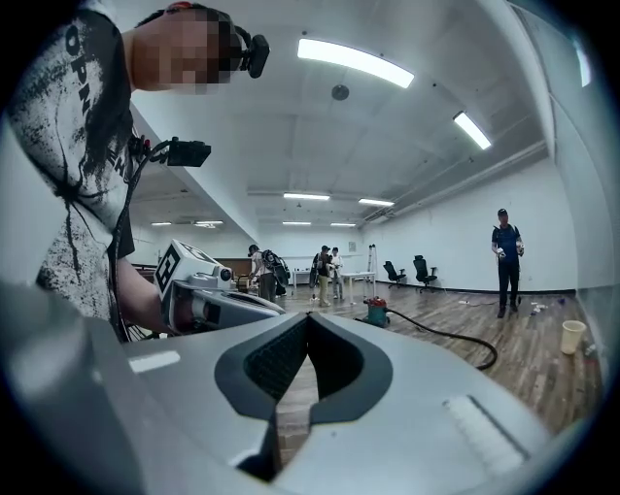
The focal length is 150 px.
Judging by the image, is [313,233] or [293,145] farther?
[313,233]

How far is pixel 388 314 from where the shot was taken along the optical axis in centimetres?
258.2

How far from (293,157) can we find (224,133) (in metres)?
1.690

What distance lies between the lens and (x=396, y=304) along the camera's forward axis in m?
3.152

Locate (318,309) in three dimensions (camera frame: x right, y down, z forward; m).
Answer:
(0.198, 1.482, 3.404)

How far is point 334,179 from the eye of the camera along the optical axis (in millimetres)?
4233

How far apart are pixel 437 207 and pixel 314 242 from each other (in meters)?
4.699

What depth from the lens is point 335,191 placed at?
16.036ft

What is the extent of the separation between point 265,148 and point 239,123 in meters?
0.853

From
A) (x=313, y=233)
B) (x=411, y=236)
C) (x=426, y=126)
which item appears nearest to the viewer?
(x=426, y=126)

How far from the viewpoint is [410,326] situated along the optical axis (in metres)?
1.929

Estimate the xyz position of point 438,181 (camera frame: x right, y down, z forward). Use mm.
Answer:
(3646, -1829, 3174)

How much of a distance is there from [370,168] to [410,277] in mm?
4020

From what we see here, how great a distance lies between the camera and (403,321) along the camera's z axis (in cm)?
215.1

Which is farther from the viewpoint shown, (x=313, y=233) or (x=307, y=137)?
(x=313, y=233)

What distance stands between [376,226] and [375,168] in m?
3.430

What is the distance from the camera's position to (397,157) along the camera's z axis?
126.09 inches

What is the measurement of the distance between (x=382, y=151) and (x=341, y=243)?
4.076 metres

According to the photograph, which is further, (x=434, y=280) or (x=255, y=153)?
(x=434, y=280)

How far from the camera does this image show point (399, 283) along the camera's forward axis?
5.262 m

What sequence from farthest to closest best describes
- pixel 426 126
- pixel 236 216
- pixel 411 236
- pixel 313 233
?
pixel 313 233
pixel 411 236
pixel 236 216
pixel 426 126

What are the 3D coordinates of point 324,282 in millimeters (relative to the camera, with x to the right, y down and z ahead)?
(359, 908, 3716)

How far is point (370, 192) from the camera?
16.203 ft
